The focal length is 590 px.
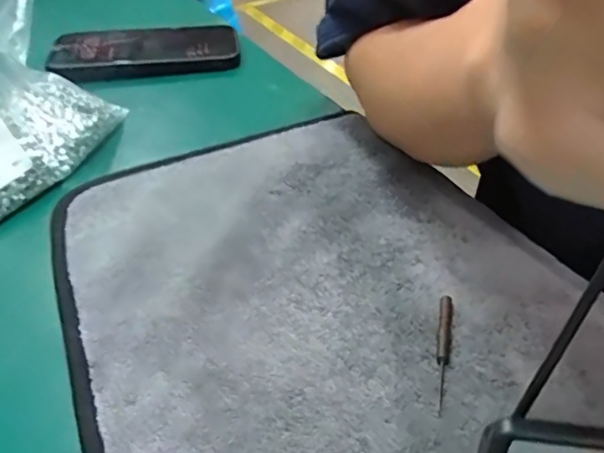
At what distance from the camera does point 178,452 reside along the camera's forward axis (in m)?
0.212

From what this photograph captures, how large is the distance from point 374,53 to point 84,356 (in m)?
0.205

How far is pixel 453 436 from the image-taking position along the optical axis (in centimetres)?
21.5

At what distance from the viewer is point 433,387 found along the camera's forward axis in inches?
9.10

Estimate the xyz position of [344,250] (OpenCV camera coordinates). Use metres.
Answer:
(0.021, 0.012, 0.295)

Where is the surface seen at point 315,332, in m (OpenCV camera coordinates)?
(0.006, 0.046, 0.256)

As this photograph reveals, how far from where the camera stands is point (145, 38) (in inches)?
19.24

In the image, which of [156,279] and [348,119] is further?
[348,119]

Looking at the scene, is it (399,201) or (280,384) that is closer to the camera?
(280,384)

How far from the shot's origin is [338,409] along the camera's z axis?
0.739 feet

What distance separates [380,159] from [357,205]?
4.5cm

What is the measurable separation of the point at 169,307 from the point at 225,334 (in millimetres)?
29

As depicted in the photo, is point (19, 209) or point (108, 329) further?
point (19, 209)

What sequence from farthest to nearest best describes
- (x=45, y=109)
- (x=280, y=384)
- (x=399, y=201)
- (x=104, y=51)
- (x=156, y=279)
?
(x=104, y=51) > (x=45, y=109) > (x=399, y=201) > (x=156, y=279) > (x=280, y=384)

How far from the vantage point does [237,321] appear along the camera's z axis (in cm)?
26.0

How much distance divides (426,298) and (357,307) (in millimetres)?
32

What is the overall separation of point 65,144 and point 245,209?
123 mm

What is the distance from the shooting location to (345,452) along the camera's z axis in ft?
0.692

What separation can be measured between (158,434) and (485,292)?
0.504ft

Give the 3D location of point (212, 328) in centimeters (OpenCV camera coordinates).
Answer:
(-3.9, 4.4, 25.7)

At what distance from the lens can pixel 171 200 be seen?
33.1 centimetres

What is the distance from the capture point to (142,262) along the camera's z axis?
0.290 meters

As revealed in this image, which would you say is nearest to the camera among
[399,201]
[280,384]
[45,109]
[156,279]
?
[280,384]
